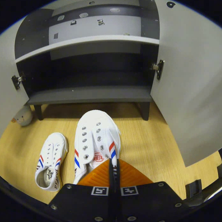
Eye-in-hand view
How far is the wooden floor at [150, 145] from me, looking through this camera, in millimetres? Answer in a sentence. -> The depth of the wooden floor at [150, 145] is 287 millimetres.
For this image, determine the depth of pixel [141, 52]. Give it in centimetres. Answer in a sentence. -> The camera sees pixel [141, 52] at a depth of 41.4 centimetres.
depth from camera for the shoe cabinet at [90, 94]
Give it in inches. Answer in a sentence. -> The shoe cabinet at [90, 94] sits 12.0 inches from the camera.
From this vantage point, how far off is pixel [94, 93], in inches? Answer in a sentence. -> In camera coordinates, pixel [94, 93] has a depth of 12.1 inches.
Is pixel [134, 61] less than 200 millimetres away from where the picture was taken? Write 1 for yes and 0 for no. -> 0
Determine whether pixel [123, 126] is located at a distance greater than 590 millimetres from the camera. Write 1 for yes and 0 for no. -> 0
